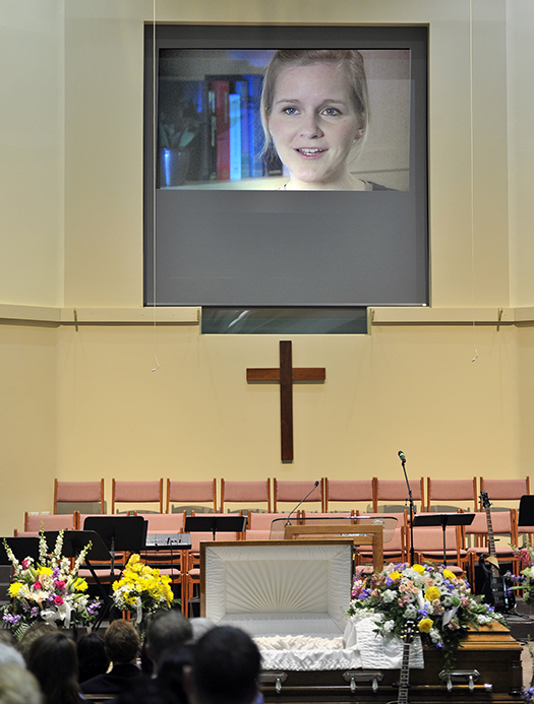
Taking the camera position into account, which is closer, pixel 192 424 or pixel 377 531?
pixel 377 531

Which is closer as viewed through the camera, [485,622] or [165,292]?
[485,622]

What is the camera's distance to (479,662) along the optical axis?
25.6 ft

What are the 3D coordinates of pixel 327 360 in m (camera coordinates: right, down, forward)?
(0.75, 0.10, 19.70)

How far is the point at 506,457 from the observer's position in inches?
765

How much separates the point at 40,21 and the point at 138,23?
137 cm

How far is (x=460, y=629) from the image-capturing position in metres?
7.65

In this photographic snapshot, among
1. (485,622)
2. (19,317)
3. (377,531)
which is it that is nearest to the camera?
(485,622)

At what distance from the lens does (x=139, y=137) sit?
19875 millimetres

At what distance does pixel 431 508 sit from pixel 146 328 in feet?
13.6

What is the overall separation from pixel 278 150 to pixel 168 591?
11.9 meters

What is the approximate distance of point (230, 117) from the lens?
805 inches

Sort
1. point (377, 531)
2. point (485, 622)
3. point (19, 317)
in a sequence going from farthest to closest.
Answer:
point (19, 317), point (377, 531), point (485, 622)

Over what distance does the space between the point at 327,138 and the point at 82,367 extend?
442cm

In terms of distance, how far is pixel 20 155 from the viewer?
1872 centimetres

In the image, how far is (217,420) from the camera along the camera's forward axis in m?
19.5

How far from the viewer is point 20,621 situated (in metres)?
8.87

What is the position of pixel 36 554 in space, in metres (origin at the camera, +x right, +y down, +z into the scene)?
(-1.55, 1.36, 10.57)

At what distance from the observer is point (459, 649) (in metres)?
7.77

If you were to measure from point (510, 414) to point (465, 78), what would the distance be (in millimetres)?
4337

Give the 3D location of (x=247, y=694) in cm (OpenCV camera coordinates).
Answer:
(-4, 78, 359)

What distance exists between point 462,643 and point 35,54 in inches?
508

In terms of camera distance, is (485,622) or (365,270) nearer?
(485,622)
